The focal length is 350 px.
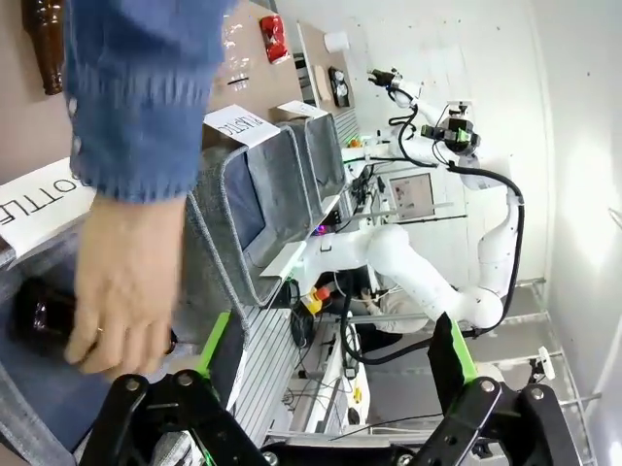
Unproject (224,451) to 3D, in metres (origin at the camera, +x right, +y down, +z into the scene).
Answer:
(-0.023, 0.049, 0.075)

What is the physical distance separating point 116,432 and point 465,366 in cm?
11.1

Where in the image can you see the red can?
[272,37]

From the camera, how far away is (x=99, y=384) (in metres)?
0.295

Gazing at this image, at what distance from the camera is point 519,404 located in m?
0.093

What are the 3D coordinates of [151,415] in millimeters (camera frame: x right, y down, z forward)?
(-51, 50, 91)

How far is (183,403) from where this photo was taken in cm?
9.1

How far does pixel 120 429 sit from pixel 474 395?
0.333 ft

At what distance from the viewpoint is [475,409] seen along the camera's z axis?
0.284ft

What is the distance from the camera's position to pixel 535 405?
0.086 m

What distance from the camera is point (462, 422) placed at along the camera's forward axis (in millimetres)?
81

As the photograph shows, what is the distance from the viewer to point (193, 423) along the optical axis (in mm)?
84

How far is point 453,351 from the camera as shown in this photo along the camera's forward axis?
0.389 feet
